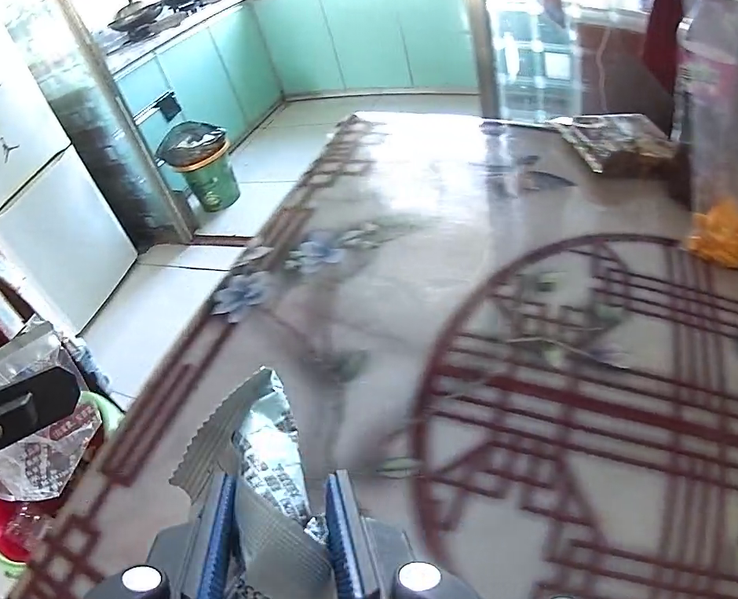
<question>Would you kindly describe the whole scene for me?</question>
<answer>A gripper with two blue-lined jaws is holding a crumpled silvery packet at the near end of a glossy table decorated with flowers and dark red lattice lines. Another shiny packet and a clear plastic bottle sit toward the far right of the table. Beyond it are a white fridge-like appliance, a green bin with a dark liner, and turquoise kitchen cabinets on a pale tiled floor.</answer>
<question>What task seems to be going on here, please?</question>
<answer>Clearing up a piece of packaging</answer>
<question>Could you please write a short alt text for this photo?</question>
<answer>A gripper holds a crumpled silvery wrapper over a patterned table, with a kitchen area in the background.</answer>
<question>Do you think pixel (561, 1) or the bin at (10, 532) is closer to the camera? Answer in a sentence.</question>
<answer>Of pixel (561, 1) and the bin at (10, 532), the shallower in depth is the bin at (10, 532).</answer>
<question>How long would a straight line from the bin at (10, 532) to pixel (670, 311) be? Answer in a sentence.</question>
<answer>Going straight from the bin at (10, 532) to pixel (670, 311) covers 75.1 cm.</answer>
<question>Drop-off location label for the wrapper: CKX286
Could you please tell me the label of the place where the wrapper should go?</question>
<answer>CKX286</answer>
